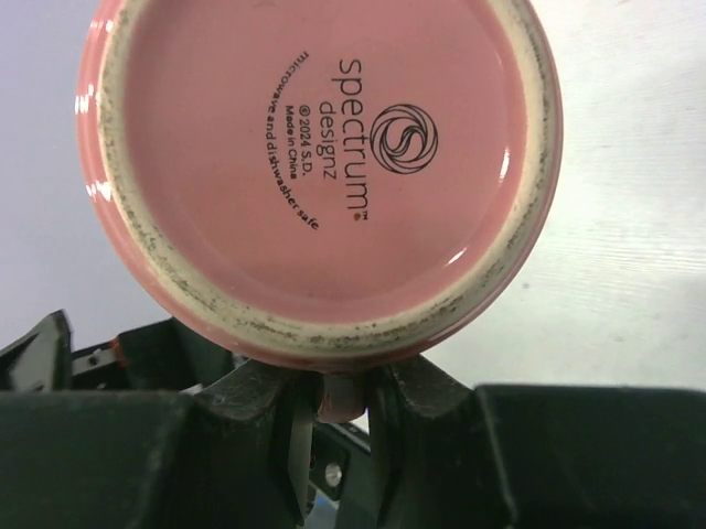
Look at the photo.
> What depth would a depth sensor at the camera report for the surface at [56, 338] in metres?
0.188
> Which one is closer up, the surface at [470, 289] or the surface at [564, 243]?
surface at [470, 289]
> The surface at [392, 75] — depth in metres?
0.078
> What's the depth to the surface at [408, 189] in metres?
0.078
> What's the z-distance of the surface at [309, 109] from the camera in metres?
0.076
> What distance separates the surface at [470, 289] from the surface at [309, 109] in metres?
0.044
> Tell me how far it is between the surface at [525, 244] and the surface at [56, 338]. Answer in metres.
0.197
